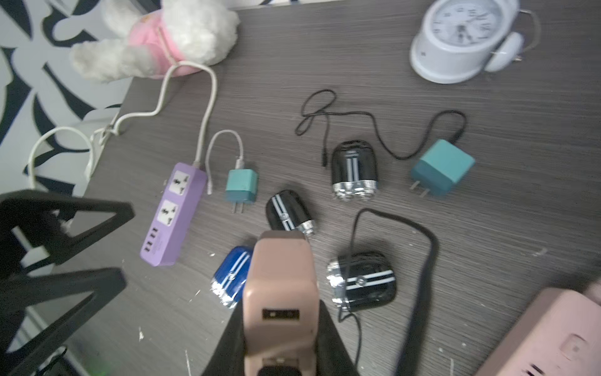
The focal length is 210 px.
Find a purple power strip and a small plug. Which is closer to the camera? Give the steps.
Purple power strip: at (184, 188), depth ~ 34.5 cm
Small plug: at (241, 188), depth ~ 31.0 cm
Compare the depths: 31.0 < 34.5
Answer: small plug
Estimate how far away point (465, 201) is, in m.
0.235
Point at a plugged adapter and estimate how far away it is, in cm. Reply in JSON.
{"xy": [445, 163], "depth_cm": 22.6}
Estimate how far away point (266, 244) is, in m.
0.084
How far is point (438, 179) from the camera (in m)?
0.226
